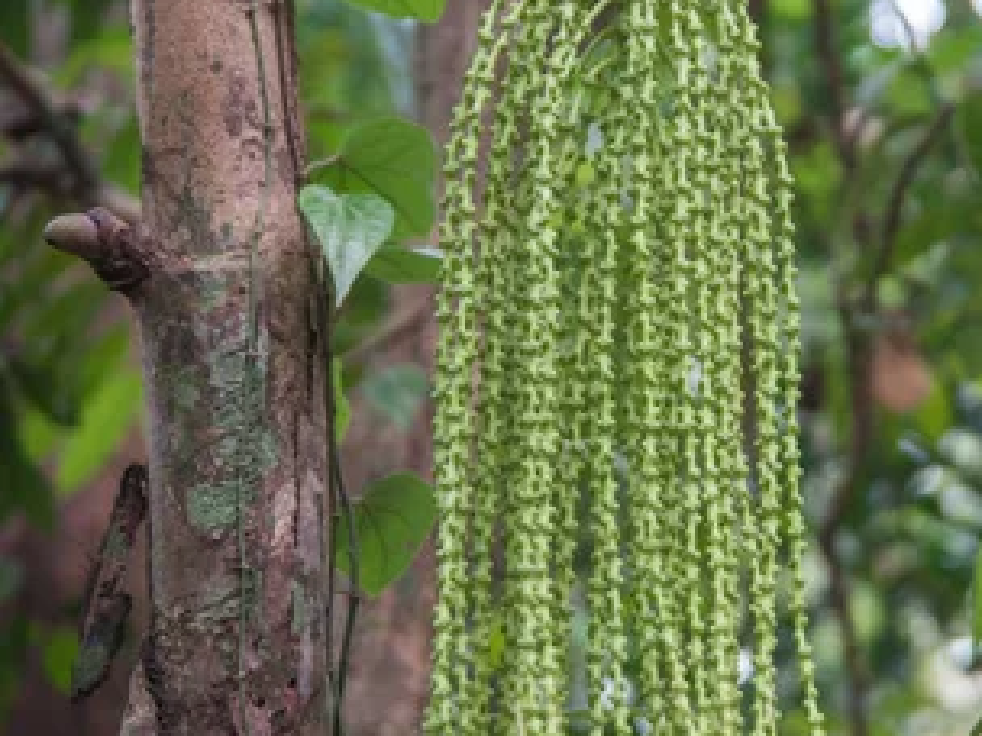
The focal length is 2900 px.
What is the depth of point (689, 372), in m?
1.42
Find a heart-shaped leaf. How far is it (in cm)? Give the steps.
Pixel: (347, 230)
Opposite edges: (337, 192), (344, 301)
Apparent size = sqrt((344 - 337)^2 + (301 - 192)^2) = 109 px
Actual size ≈ 5.5 cm
Depth = focal length * actual size / apparent size = 2900 * 5.5 / 109 = 146.3 cm
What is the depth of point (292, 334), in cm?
151.7
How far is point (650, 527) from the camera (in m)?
1.39
